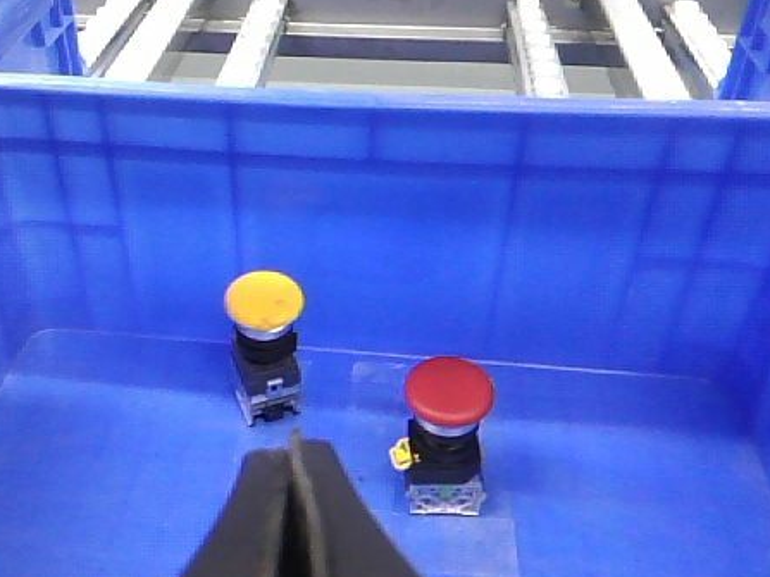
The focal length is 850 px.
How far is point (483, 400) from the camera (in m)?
0.363
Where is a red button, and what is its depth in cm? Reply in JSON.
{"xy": [448, 391], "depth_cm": 36.7}
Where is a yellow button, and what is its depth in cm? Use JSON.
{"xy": [266, 298], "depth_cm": 41.4}
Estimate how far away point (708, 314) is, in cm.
44.0
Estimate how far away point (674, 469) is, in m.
0.420
